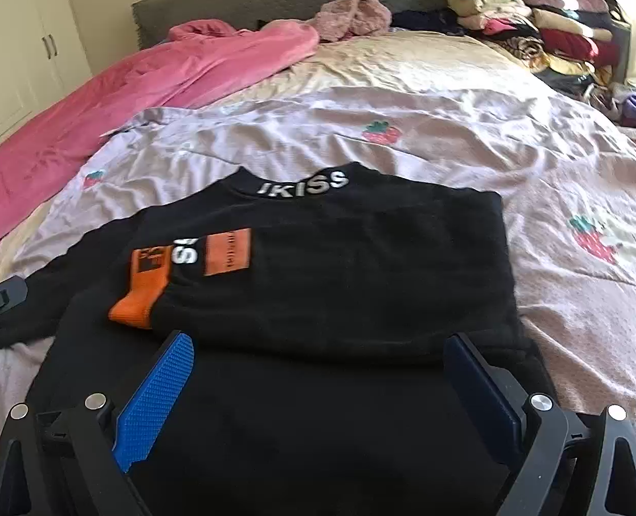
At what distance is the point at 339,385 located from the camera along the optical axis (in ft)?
0.590

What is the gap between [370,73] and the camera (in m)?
0.690

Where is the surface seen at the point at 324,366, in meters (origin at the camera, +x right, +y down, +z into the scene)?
(0.004, 0.069, 0.191)

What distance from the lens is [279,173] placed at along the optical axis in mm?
369

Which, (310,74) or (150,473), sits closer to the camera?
(150,473)

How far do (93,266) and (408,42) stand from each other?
1.325 metres

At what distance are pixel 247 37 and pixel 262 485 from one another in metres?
1.150

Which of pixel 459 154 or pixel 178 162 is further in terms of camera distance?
pixel 178 162

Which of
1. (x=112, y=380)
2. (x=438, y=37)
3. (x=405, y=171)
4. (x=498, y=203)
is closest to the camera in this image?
(x=112, y=380)

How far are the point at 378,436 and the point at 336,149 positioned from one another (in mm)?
333

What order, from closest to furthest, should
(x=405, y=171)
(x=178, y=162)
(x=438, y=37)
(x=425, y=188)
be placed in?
(x=425, y=188) → (x=405, y=171) → (x=178, y=162) → (x=438, y=37)

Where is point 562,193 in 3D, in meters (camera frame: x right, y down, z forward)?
(0.267, -0.068, 0.261)

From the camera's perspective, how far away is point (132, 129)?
63.4cm

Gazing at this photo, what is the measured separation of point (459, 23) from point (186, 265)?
1828 millimetres

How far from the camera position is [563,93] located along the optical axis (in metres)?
1.015

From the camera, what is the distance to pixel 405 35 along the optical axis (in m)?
1.161

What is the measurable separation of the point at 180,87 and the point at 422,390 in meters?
0.891

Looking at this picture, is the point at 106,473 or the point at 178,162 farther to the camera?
the point at 178,162

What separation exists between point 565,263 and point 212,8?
7.202 feet

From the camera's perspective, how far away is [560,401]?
13.5cm

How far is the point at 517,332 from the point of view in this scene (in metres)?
0.173

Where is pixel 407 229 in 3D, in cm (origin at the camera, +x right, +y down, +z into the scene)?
(7.5, -2.4, 25.6)

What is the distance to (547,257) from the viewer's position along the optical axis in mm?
221
